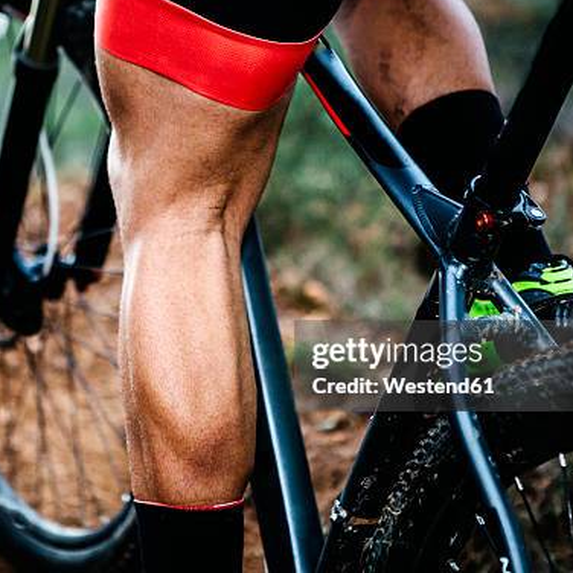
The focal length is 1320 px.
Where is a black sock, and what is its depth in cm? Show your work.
Pixel: (464, 157)
Edges: (432, 101), (528, 265)
Span in the image = √((528 − 432)² + (265 − 101)²) = 190 px
Real span ≈ 18.1 cm
Distance = focal length × real span / span in the image = 1320 × 18.1 / 190 = 125.7 cm
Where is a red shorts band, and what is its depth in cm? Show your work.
Pixel: (194, 48)
Edges: (98, 9), (291, 86)
Span in the image = √((291 − 98)² + (86 − 9)²) = 208 px
Real span ≈ 16.9 cm
Distance = focal length × real span / span in the image = 1320 × 16.9 / 208 = 107.2 cm
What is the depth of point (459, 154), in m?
1.246
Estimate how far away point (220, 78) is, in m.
1.067
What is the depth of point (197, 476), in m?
1.141
